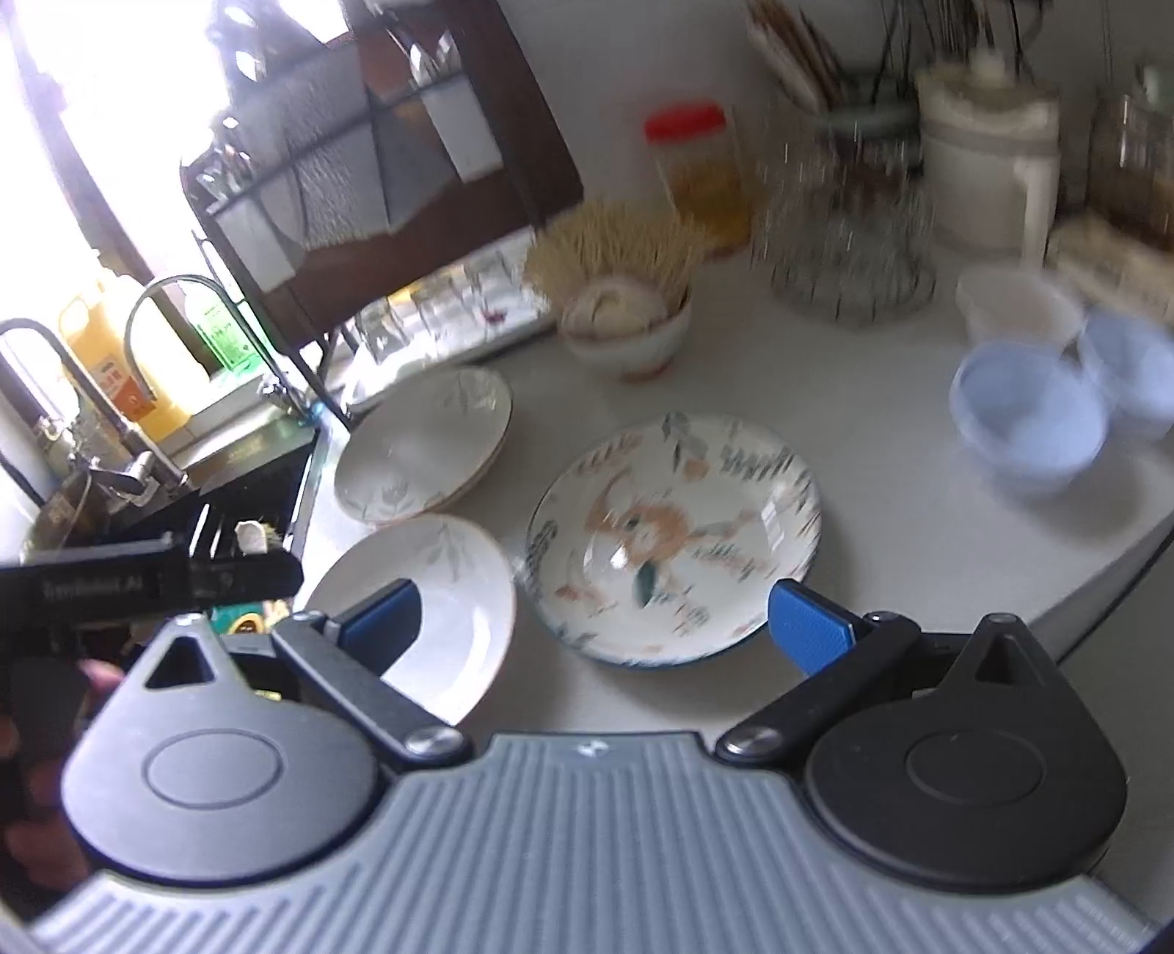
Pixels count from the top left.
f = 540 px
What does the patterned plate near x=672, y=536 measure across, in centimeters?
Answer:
About 18.8 centimeters.
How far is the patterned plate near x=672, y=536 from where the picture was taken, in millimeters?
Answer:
It's 349 millimeters away.
